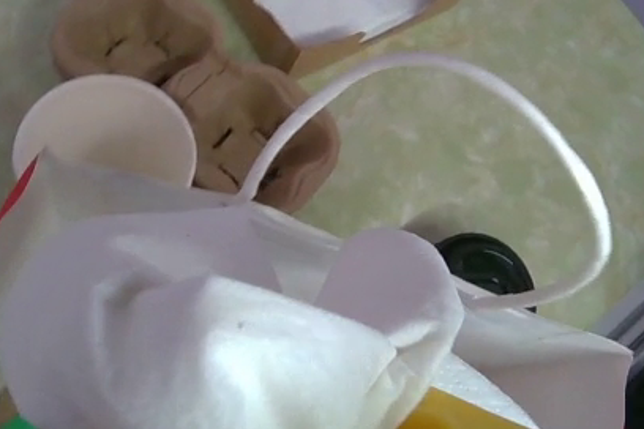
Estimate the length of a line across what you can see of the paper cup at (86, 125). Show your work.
True size ~ 8.3 cm
Edges: (22, 122), (191, 132)
Size in pixels = sqrt((191 - 22)**2 + (132 - 122)**2) = 169 px
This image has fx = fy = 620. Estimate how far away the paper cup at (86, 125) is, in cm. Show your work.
Distance = focal length * true size / size in pixels = 620 * 8.3 / 169 = 30.4 cm
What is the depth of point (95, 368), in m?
0.057
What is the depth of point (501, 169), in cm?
54.2
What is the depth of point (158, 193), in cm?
19.2
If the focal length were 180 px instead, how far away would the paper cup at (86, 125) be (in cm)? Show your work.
Distance = focal length * true size / size in pixels = 180 * 8.3 / 169 = 8.8 cm
